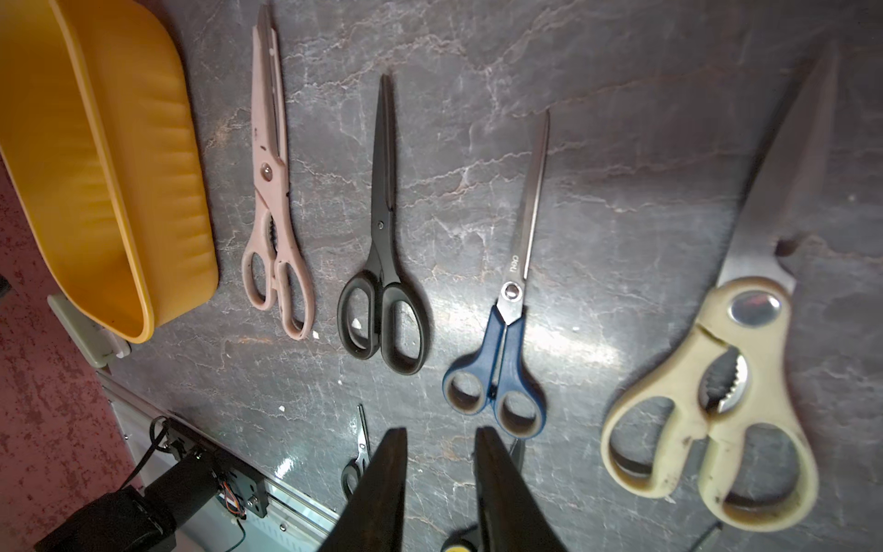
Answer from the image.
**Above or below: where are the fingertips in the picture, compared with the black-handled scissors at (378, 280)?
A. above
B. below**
B

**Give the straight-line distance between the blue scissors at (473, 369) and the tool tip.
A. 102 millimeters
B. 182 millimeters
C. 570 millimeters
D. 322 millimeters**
A

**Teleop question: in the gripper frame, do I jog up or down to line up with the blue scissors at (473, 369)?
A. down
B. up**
A

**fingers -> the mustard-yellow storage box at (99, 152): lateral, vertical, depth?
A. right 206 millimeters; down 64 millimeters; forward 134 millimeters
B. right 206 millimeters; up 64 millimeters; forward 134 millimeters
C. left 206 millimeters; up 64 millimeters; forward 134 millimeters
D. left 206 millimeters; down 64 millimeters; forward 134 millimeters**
C

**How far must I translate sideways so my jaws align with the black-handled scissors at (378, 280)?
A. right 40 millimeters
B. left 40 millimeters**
B

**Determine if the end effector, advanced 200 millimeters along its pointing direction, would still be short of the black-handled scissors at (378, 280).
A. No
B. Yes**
A

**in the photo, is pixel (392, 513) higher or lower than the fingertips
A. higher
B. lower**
B

